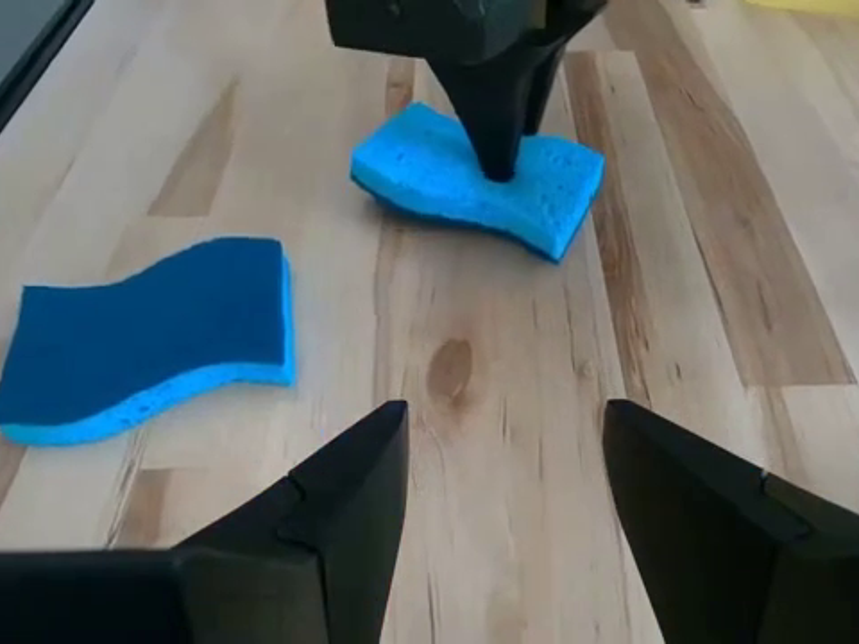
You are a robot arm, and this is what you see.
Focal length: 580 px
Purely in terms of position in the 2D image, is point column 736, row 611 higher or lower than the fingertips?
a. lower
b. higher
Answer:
a.
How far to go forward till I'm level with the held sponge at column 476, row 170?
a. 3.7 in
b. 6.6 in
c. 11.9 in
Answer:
b.
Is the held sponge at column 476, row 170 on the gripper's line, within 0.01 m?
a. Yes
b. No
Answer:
b.
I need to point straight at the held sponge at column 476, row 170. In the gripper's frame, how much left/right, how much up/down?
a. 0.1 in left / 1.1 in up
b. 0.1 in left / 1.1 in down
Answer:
a.
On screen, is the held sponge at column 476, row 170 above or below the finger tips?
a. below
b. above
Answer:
b.
